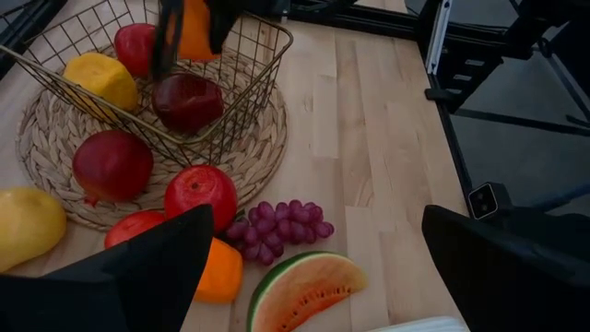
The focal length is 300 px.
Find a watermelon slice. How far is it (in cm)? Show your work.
Location: (318, 277)
Opposite edges: (282, 262), (313, 314)
Size in the image = sqrt((313 - 282)**2 + (314 - 262)**2) = 61 px
Actual size ~ 7.0 cm
Distance = focal length * actual size / size in the image = 300 * 7.0 / 61 = 34.4 cm
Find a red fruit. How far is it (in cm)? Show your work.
Location: (201, 185)
Opposite edges: (169, 185), (236, 207)
Size in the image = sqrt((236 - 169)**2 + (207 - 185)**2) = 71 px
Actual size ~ 7.5 cm
Distance = focal length * actual size / size in the image = 300 * 7.5 / 71 = 31.7 cm
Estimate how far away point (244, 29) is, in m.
0.60
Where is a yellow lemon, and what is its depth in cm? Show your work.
Location: (33, 213)
Opposite edges: (33, 188), (33, 256)
Size in the image = 256 - 188 = 68 px
Actual size ~ 7.0 cm
Distance = focal length * actual size / size in the image = 300 * 7.0 / 68 = 30.9 cm
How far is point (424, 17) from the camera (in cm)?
64.7
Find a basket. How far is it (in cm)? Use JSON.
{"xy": [242, 72], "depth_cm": 52.1}
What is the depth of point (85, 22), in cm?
53.2
